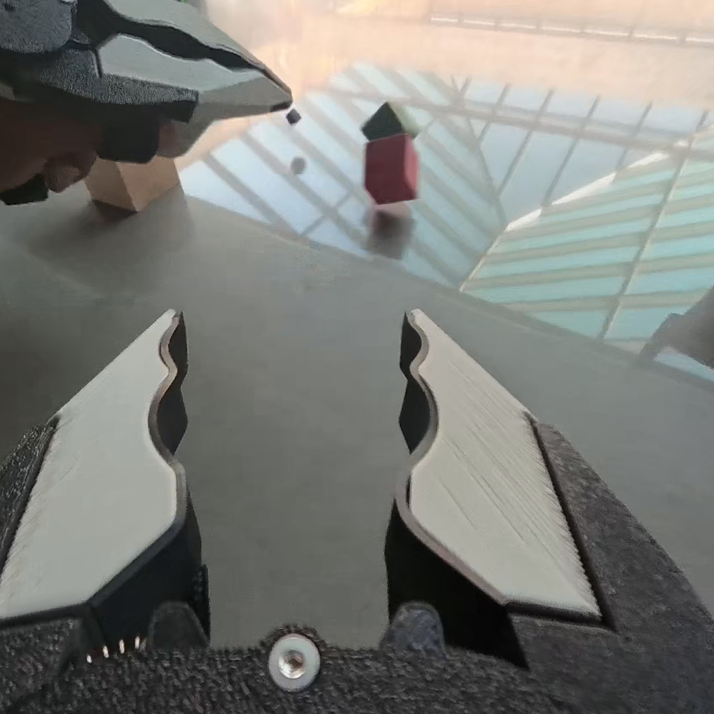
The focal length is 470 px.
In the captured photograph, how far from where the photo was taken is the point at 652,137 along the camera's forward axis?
0.382 m

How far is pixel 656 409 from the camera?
22.0cm

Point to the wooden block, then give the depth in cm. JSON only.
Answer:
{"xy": [133, 183], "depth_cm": 32.3}

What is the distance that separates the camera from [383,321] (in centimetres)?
25.7

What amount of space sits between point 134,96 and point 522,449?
0.200m

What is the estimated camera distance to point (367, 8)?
654 millimetres

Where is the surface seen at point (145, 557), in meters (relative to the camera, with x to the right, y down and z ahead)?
(-0.030, 0.028, 0.063)

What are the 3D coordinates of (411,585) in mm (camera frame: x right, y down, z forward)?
(8, 37, 77)

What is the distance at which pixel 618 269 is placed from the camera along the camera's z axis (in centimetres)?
28.2

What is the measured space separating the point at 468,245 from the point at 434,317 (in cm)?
6.8

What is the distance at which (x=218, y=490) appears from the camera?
192mm

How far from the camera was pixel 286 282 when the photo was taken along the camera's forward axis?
0.920 feet

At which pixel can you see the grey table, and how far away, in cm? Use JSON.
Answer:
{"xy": [285, 283], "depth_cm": 27.9}

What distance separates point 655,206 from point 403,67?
1.012 ft

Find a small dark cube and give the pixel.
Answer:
[293,116]

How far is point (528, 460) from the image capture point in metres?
0.087
